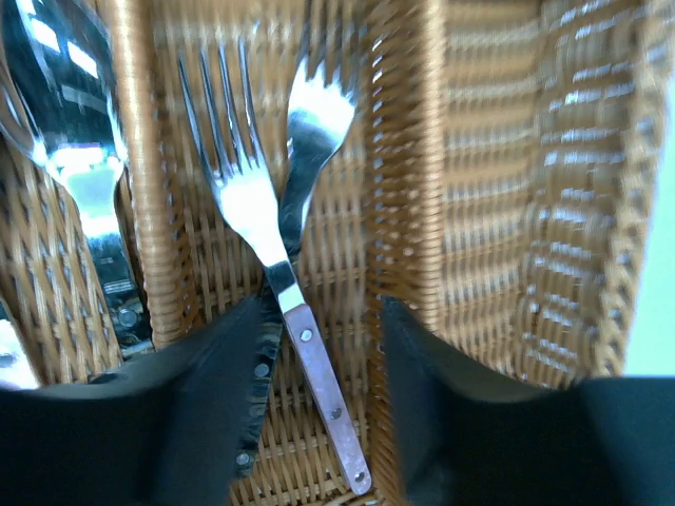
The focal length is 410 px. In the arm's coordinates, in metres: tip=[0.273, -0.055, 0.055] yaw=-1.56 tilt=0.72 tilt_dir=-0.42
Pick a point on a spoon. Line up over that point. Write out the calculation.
Spoon: pixel (62, 137)
Spot straight below the gripper: (302, 285)
Offset right in the picture ≈ -0.077 m
Offset up in the picture ≈ 0.057 m
Picture right, in the arm's axes = (cos(yaw), sin(yaw)) = (cos(-1.56), sin(-1.56)) = (0.011, -1.000)
Picture up, in the arm's axes = (-sin(yaw), cos(yaw)) = (1.000, 0.011)
Move = offset right * picture right + offset up * picture up = -0.077 * (0.011, -1.000) + 0.057 * (1.000, 0.011) = (0.056, 0.078) m
Target = tip + move = (0.273, -0.055) + (0.056, 0.078) = (0.329, 0.023) m
Distance to move = sqrt(0.056^2 + 0.078^2) = 0.096 m
Lined up before the move (within 0.02 m)? 0.096 >= 0.02, so no
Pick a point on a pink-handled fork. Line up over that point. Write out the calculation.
Pink-handled fork: pixel (248, 191)
Spot straight below the gripper: (302, 285)
Offset right in the picture ≈ -0.021 m
Offset up in the picture ≈ 0.038 m
Picture right, in the arm's axes = (cos(yaw), sin(yaw)) = (cos(-1.56), sin(-1.56)) = (0.011, -1.000)
Picture up, in the arm's axes = (-sin(yaw), cos(yaw)) = (1.000, 0.011)
Move = offset right * picture right + offset up * picture up = -0.021 * (0.011, -1.000) + 0.038 * (1.000, 0.011) = (0.038, 0.021) m
Target = tip + move = (0.273, -0.055) + (0.038, 0.021) = (0.311, -0.034) m
Distance to move = sqrt(0.038^2 + 0.021^2) = 0.043 m
Lined up before the move (within 0.02 m)? 0.043 >= 0.02, so no
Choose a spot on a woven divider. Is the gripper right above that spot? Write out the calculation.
Woven divider: pixel (396, 159)
Spot straight below the gripper: (302, 285)
Offset right in the picture ≈ 0.033 m
Offset up in the picture ≈ 0.051 m
Picture right, in the arm's axes = (cos(yaw), sin(yaw)) = (cos(-1.56), sin(-1.56)) = (0.011, -1.000)
Picture up, in the arm's axes = (-sin(yaw), cos(yaw)) = (1.000, 0.011)
Move = offset right * picture right + offset up * picture up = 0.033 * (0.011, -1.000) + 0.051 * (1.000, 0.011) = (0.051, -0.032) m
Target = tip + move = (0.273, -0.055) + (0.051, -0.032) = (0.324, -0.087) m
Distance to move = sqrt(0.051^2 + (-0.032)^2) = 0.060 m
Lined up (within 0.02 m)? 0.060 >= 0.02, so no
